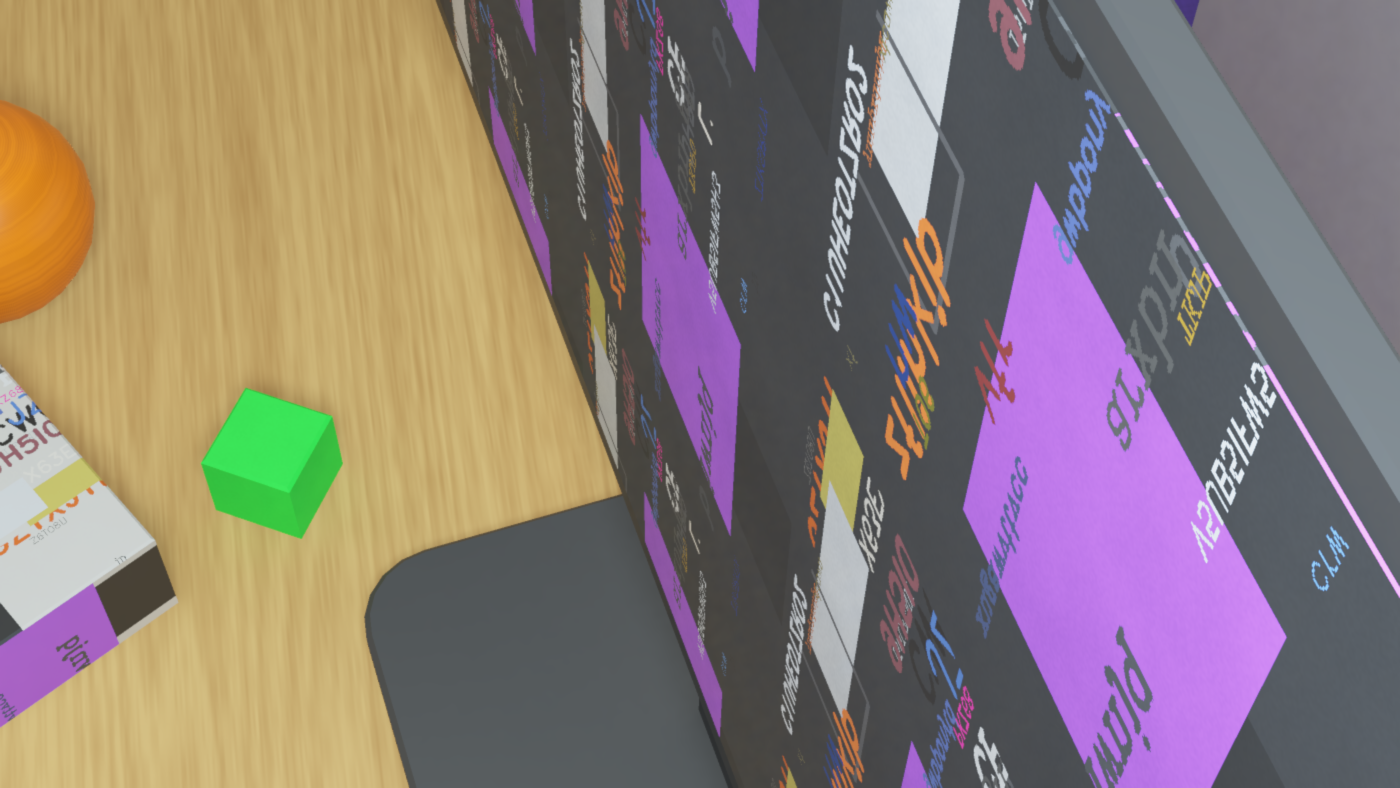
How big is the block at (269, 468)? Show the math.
Real span ≈ 4.1 cm
Endpoints: (252, 521), (292, 403)
Span in pixels = √((292 - 252)² + (521 - 403)²) = 125 px
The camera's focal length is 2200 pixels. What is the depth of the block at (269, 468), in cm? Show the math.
Depth = focal length · real span / span in pixels = 2200 · 4.1 / 125 = 72.2 cm
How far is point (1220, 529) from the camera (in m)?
0.237
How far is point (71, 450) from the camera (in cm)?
68.7
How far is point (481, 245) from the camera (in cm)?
78.7
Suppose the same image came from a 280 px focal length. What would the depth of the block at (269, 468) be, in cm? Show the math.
Depth = focal length · real span / span in pixels = 280 · 4.1 / 125 = 9.2 cm
